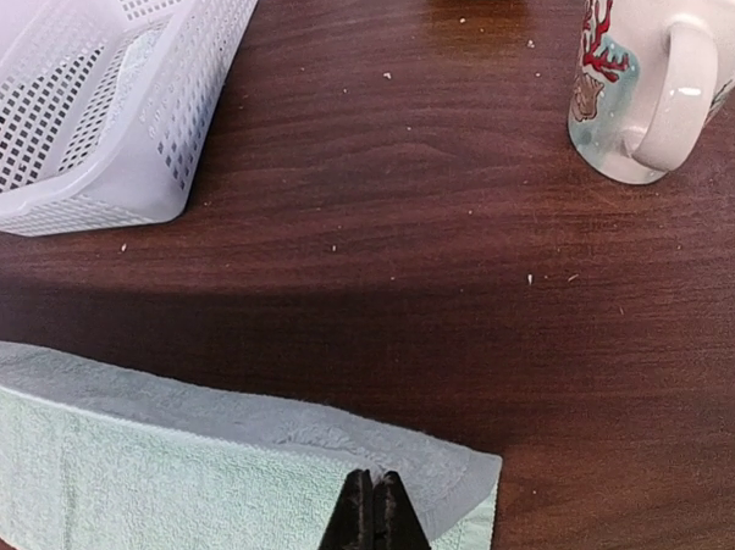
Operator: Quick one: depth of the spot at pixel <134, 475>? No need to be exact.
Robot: Approximately 20 cm.
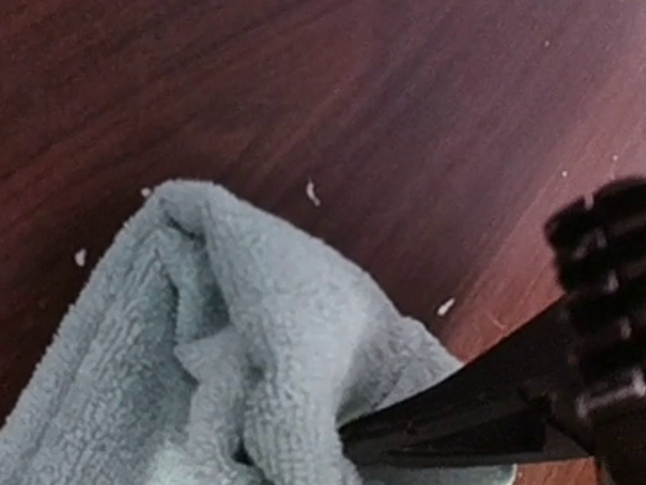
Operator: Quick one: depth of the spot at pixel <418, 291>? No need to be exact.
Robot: Approximately 19 cm.
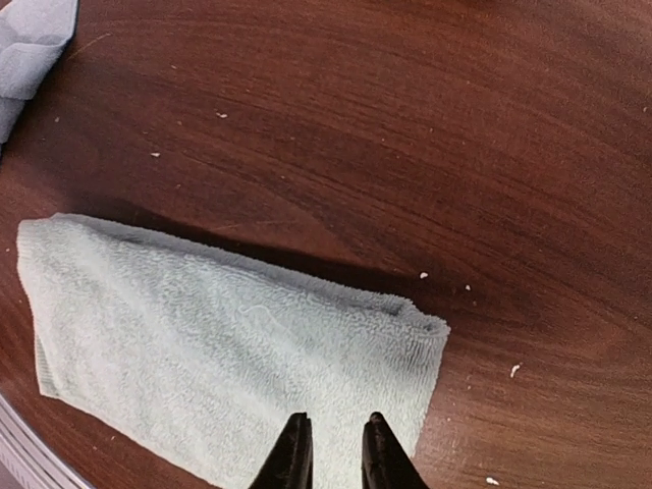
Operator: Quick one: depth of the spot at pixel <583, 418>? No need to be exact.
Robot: Approximately 13 cm.
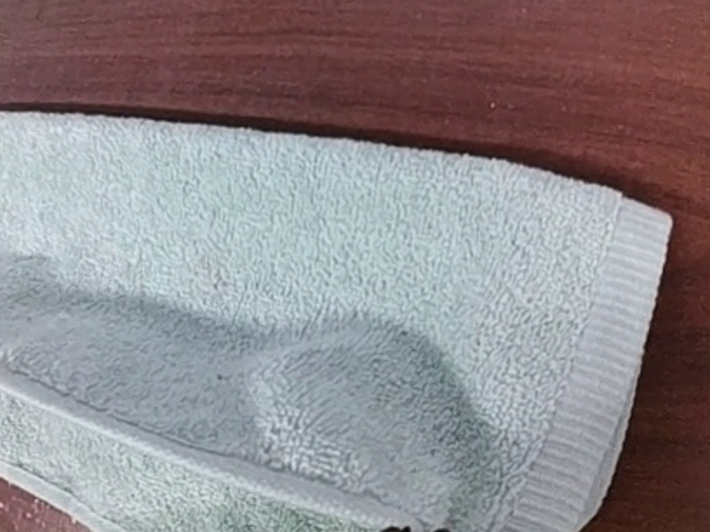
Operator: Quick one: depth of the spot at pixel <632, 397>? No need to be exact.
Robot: Approximately 13 cm.
